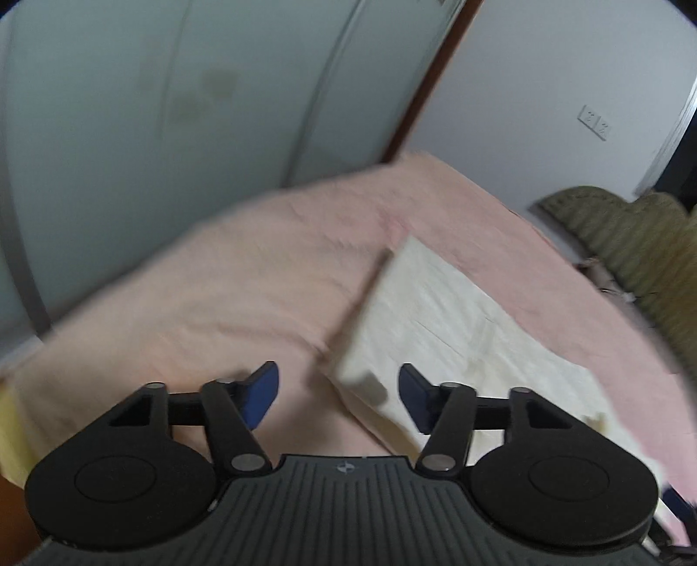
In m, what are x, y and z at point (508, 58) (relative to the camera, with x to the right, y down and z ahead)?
(0.750, -1.079, 1.080)

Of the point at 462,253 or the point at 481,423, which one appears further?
the point at 462,253

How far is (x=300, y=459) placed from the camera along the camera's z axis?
61mm

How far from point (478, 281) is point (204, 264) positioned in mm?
332

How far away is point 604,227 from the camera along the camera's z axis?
1153 millimetres

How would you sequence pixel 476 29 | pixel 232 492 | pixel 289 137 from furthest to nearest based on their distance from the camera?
pixel 476 29 → pixel 289 137 → pixel 232 492

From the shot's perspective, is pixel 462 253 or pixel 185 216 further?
pixel 185 216

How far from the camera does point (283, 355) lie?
0.699 ft

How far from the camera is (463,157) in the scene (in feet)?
4.690

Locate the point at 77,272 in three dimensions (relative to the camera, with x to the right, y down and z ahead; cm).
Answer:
(-49.0, -3.5, 44.4)

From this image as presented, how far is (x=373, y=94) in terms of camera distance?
1006 millimetres

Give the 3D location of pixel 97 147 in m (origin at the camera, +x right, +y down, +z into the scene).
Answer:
(-0.382, -0.221, 0.355)

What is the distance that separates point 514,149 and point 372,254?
1368 millimetres

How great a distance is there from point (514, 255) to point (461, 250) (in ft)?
0.564

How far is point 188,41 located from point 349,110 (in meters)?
0.676

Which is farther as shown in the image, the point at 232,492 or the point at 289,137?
the point at 289,137

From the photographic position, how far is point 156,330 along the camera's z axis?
0.623 feet

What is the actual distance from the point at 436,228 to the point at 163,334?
14.84 inches

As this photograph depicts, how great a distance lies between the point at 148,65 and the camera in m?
0.338

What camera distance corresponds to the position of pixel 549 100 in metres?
1.081

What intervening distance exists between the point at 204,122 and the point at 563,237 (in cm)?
154.8

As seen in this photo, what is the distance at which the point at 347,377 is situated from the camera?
8.16 inches

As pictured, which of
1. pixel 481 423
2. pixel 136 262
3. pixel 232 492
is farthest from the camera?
pixel 136 262
